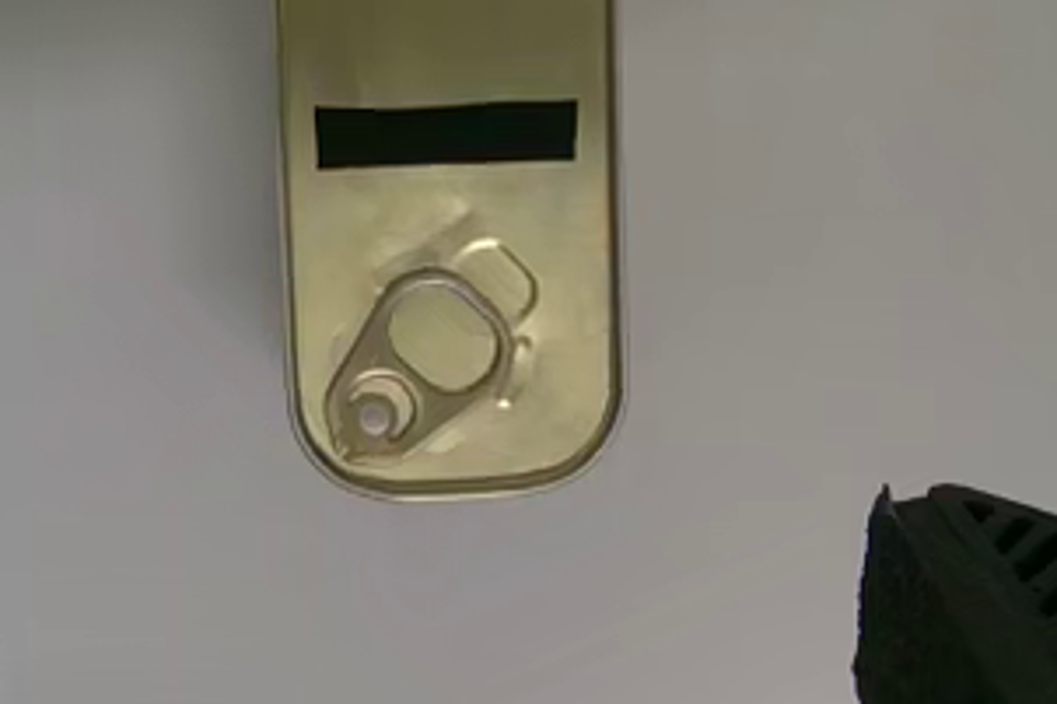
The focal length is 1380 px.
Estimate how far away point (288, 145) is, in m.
0.224
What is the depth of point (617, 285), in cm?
23.4
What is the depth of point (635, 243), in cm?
27.9
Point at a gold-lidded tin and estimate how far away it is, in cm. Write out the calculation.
Position in the image: (449, 250)
Endpoints: (281, 188), (617, 181)
Size in the image = √((617 − 281)² + (188 − 181)²) = 336 px
Actual size ≈ 5.6 cm
Distance from the camera = focal length × actual size / size in the image = 1380 × 5.6 / 336 = 23.0 cm
